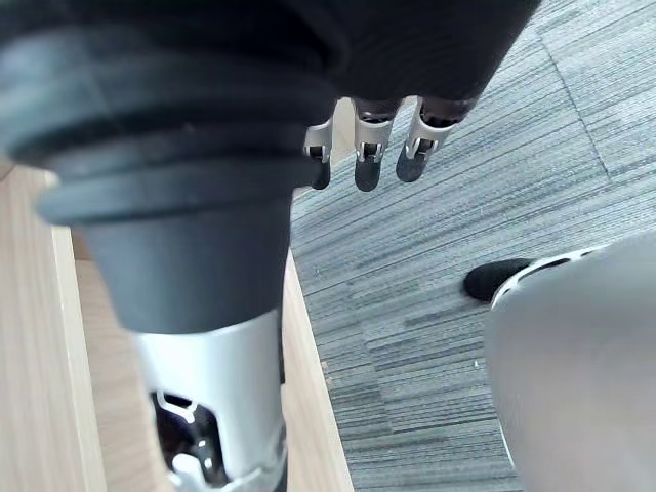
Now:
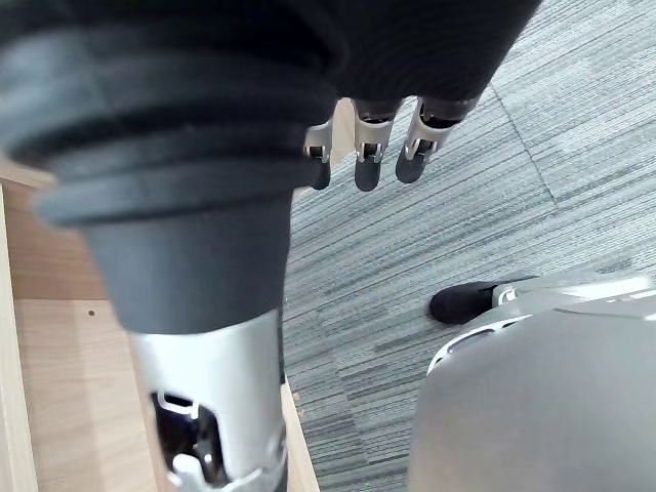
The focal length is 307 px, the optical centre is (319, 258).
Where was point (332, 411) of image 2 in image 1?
[359, 381]
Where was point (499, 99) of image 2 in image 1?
[554, 64]
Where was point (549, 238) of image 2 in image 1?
[600, 215]
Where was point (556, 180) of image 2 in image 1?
[611, 153]
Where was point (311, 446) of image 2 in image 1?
[337, 412]
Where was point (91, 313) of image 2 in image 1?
hidden
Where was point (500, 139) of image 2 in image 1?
[553, 107]
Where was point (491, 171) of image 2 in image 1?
[540, 142]
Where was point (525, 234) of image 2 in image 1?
[573, 210]
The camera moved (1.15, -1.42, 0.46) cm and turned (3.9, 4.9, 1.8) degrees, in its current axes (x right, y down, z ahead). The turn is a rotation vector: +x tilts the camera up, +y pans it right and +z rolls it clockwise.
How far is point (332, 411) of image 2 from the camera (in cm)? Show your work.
Match in image 1: (359, 381)
Lens distortion: small
With the camera's turn undone = (359, 381) rotated by (-3.9, -4.9, -1.8) degrees = (338, 404)
Disparity in y = 404 - 411 = -7 px, too small to triangulate
Depth ≈ 62.3 cm
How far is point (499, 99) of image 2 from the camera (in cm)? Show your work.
Match in image 1: (554, 64)
Lens distortion: small
With the camera's turn undone = (554, 64) rotated by (-3.9, -4.9, -1.8) degrees = (502, 96)
Disparity in x = 502 - 499 = 3 px, too small to triangulate
Depth ≈ 56.9 cm
